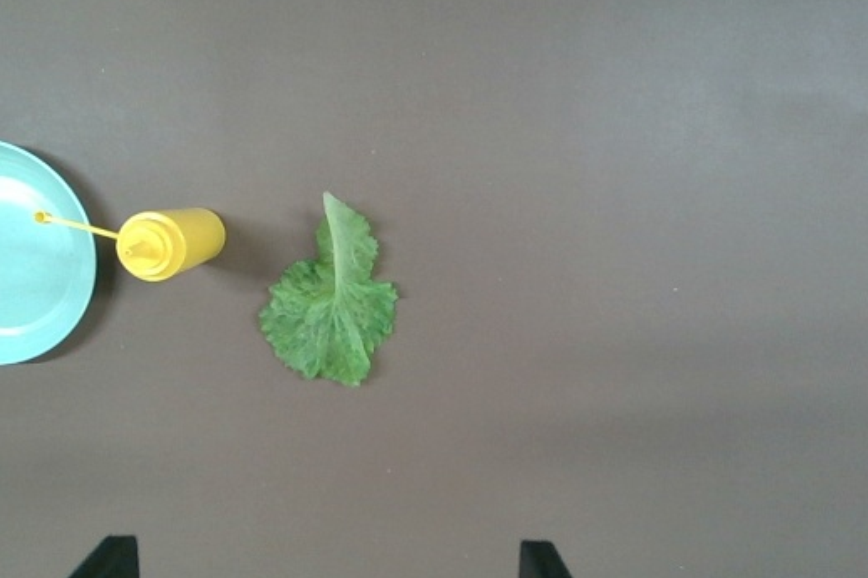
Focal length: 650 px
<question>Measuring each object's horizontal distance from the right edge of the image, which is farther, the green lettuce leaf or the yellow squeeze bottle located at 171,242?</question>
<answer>The yellow squeeze bottle.</answer>
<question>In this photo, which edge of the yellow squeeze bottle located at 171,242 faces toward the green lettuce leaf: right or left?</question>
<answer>Right.</answer>
